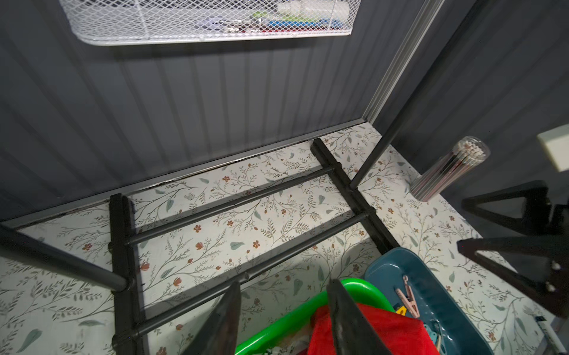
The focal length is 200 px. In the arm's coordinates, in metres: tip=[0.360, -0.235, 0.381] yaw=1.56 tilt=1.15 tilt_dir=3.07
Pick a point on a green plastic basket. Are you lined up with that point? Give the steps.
Green plastic basket: pixel (366, 295)
Going straight down, the gripper lands at: (256, 333)
Gap right in the image ≈ 0.191 m
Gap up in the image ≈ 0.050 m
Image right, in the arm's axes = (cos(yaw), sin(yaw)) = (cos(1.56), sin(1.56)) = (0.011, 1.000)
Image up, in the arm's axes = (-sin(yaw), cos(yaw)) = (-1.000, 0.011)
Move = gap right * image right + gap up * image up = 0.191 * (0.011, 1.000) + 0.050 * (-1.000, 0.011) = (-0.048, 0.192) m
Goal = tip + move = (0.360, -0.235) + (-0.048, 0.192) = (0.312, -0.043) m
Distance to move = sqrt((-0.048)^2 + 0.192^2) = 0.198 m
Lined up (within 0.02 m)? 0.198 >= 0.02, so no
